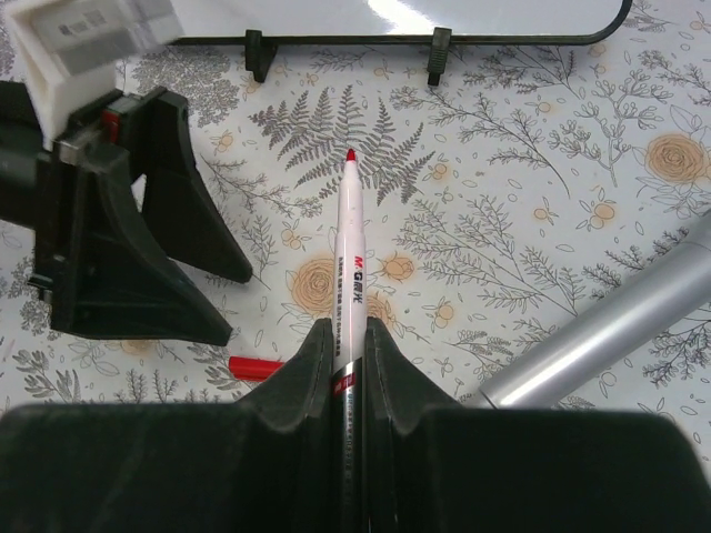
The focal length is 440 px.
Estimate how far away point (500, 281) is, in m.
0.29
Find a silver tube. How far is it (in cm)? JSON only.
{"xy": [672, 288], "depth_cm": 24.4}
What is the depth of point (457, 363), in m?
0.28
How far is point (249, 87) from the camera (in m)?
0.38
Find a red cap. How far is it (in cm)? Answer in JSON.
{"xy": [246, 369], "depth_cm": 28.9}
